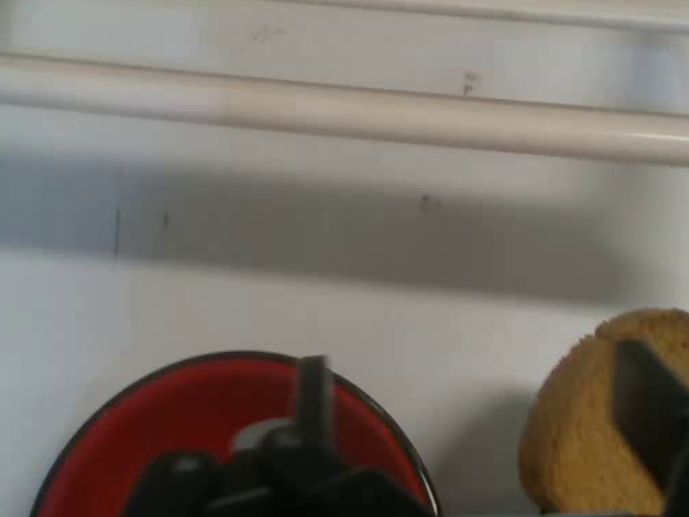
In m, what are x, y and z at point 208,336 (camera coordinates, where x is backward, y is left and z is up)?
(-0.400, 0.066, -0.038)

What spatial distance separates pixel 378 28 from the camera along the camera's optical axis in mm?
461

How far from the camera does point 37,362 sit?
395 millimetres

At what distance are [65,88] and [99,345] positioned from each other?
0.463ft

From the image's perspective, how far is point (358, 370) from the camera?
39.5cm

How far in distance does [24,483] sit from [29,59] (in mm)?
190

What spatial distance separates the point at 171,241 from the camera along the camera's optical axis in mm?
417

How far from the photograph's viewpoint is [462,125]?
298 mm

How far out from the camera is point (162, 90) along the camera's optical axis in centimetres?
30.3

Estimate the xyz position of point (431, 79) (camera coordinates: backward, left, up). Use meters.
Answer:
(-0.450, -0.047, 0.097)

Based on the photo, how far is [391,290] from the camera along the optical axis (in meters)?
0.409

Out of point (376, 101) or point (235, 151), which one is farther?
point (235, 151)

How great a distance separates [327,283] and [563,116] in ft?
0.509

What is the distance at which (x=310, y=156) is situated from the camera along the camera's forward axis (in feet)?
1.424

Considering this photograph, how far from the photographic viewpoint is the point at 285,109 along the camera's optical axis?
0.983 feet

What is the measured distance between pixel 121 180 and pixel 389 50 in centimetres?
16.1

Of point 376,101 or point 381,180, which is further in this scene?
point 381,180

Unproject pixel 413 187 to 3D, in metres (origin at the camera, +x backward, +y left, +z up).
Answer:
(-0.429, -0.035, 0.037)

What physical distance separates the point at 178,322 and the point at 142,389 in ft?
0.223

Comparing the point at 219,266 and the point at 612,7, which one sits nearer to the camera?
the point at 612,7

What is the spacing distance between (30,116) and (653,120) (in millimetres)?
312
